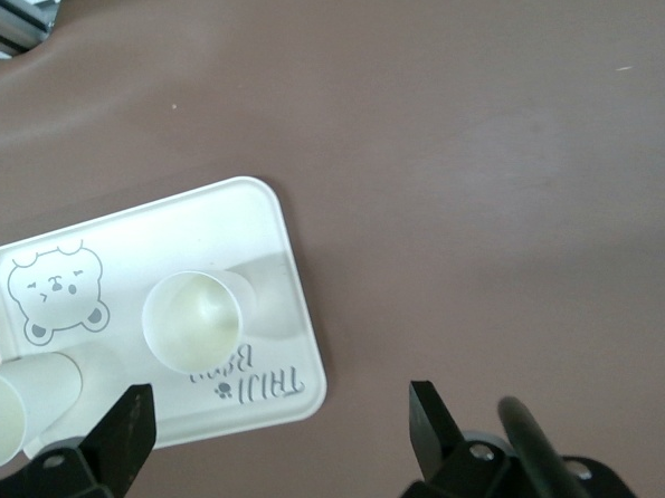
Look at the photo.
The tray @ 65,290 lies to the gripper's left.
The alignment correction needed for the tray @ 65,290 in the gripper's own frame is 22.5 centimetres to the left and 2.7 centimetres down.
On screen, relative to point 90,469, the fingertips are higher.
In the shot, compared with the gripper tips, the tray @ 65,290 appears higher.
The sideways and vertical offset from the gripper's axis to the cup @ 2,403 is 24.5 centimetres to the left and 10.7 centimetres down.
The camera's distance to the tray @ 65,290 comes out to 41.8 centimetres.
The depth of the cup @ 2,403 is 36.0 centimetres.
